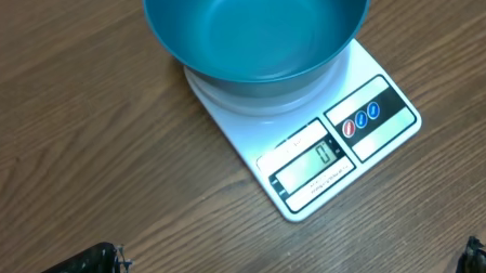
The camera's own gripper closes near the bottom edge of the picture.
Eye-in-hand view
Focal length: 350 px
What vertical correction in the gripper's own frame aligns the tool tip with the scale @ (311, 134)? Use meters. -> Down by 0.058 m.
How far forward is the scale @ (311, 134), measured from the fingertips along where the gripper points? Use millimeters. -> 204 mm.
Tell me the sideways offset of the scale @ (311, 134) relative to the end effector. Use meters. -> Right by 0.016 m.
